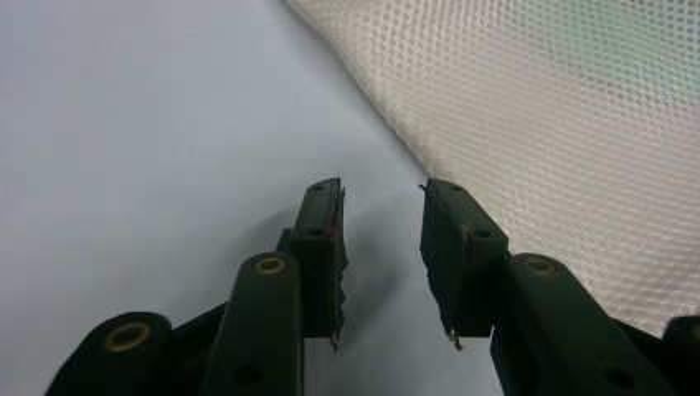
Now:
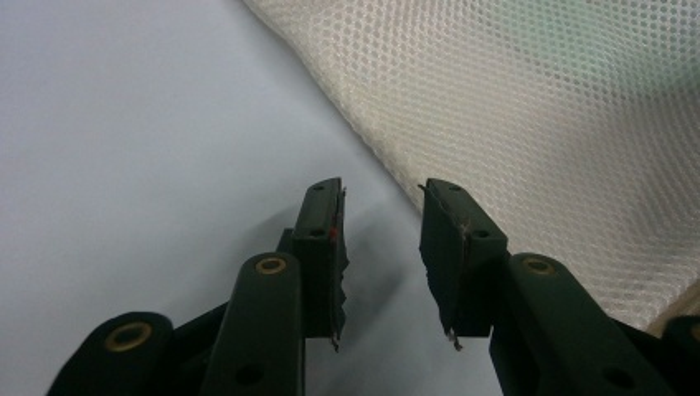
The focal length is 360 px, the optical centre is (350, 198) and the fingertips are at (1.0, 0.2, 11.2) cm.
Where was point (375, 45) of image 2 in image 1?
[411, 42]
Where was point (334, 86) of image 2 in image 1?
[370, 80]
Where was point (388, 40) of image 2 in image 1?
[424, 37]
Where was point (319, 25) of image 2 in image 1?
[358, 21]
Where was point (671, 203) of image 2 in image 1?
out of view
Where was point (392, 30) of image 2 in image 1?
[428, 28]
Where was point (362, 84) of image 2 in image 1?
[397, 80]
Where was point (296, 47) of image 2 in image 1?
[334, 41]
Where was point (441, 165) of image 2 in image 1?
[474, 160]
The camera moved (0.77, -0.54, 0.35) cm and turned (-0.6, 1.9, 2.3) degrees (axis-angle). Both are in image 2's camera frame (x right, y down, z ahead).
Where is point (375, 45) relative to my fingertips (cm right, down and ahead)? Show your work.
Same point in image 1: (411, 42)
Lens distortion: small
Corrected for the turn = (411, 42) rotated by (0.6, -1.9, -2.3) degrees = (393, 36)
Parallax in x = 393 - 375 = 18 px
Pixels from centre = 393 - 350 = 43 px
Depth = (focal length * move right - pixels from centre * move ahead) / parallax = (360 * 0.77 - 43 * 0.35) / 18 = (277.2 - 15.05) / 18 = 262.15 / 18 = 14.6 cm
Right of the camera = (x - centre x) * depth / focal length = (375 - 350) * 14.6 / 360 = 1.0 cm
Down from the camera = (y - centre y) * depth / focal length = (45 - 198) * 14.6 / 360 = -6.2 cm
Offset = (right, down, depth) - fingertips = (1.0, -6.2, 14.6) - (1.0, 0.2, 11.2) = (0.0, -6.4, 3.4) cm
Between the fingers? no
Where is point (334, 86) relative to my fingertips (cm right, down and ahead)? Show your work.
Same point in image 1: (370, 80)
Lens distortion: small
Corrected for the turn = (370, 80) rotated by (0.6, -1.9, -2.3) degrees = (353, 75)
Parallax in x = 353 - 334 = 19 px
Pixels from centre = 353 - 350 = 3 px
Depth = (focal length * move right - pixels from centre * move ahead) / parallax = (360 * 0.77 - 3 * 0.35) / 19 = (277.2 - 1.05) / 19 = 276.15 / 19 = 14.5 cm
Right of the camera = (x - centre x) * depth / focal length = (334 - 350) * 14.5 / 360 = -0.6 cm
Down from the camera = (y - centre y) * depth / focal length = (86 - 198) * 14.5 / 360 = -4.5 cm
Offset = (right, down, depth) - fingertips = (-0.6, -4.5, 14.5) - (1.0, 0.2, 11.2) = (-1.6, -4.7, 3.3) cm
Between the fingers? no
